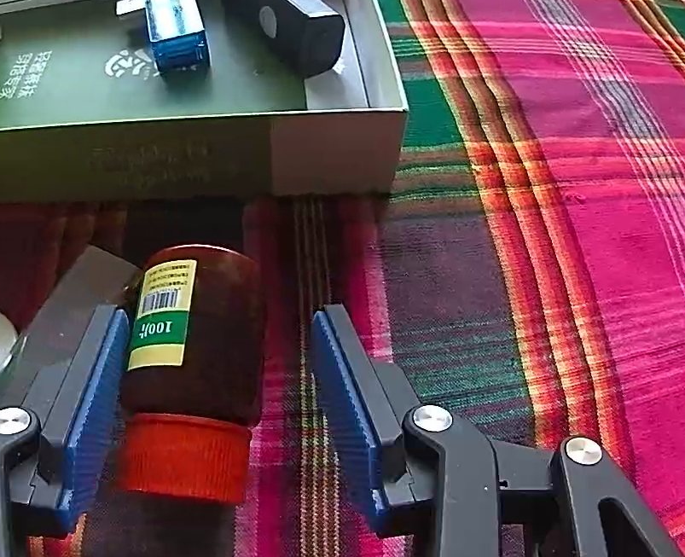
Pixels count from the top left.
[request] What is the depth value of the green box tray near (14, 162)?
[reply] 13.1 centimetres.
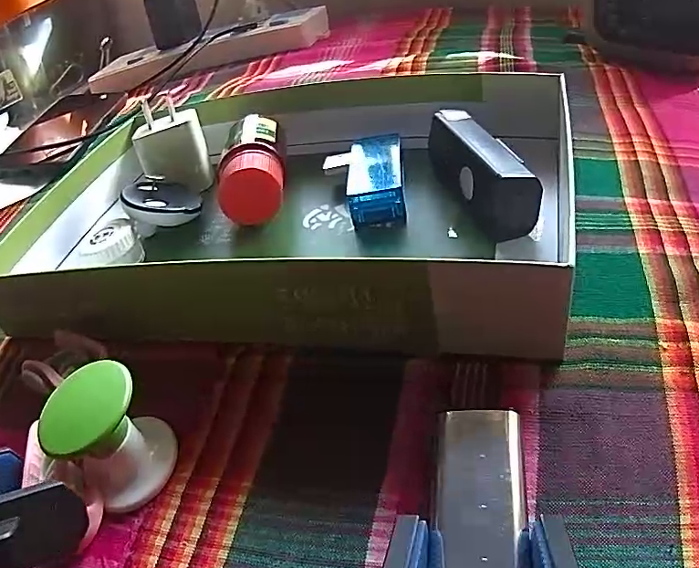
[request] What is the depth value of the black adapter near (171, 17)?
[reply] 51.0 centimetres.
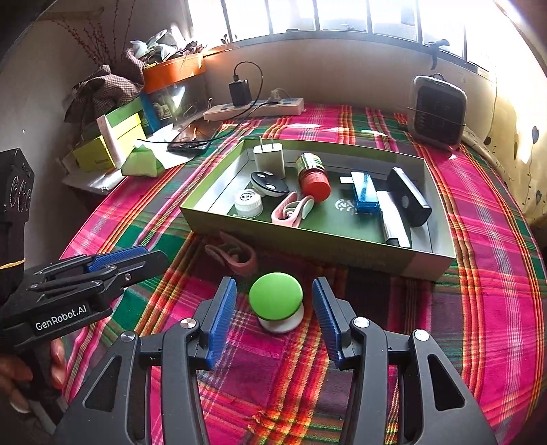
[request] What is the depth value of the power strip near (290, 107)?
[reply] 41.2 centimetres.
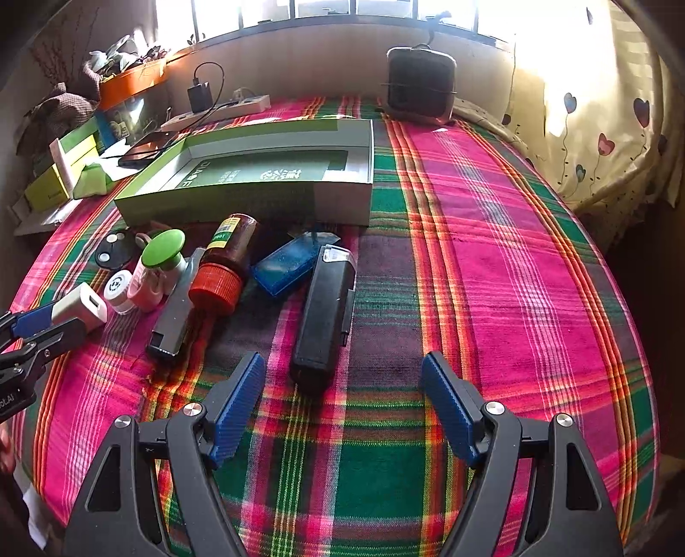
[request] What is the depth value of the black speaker near (420, 84)?
[reply] 30.4 centimetres.
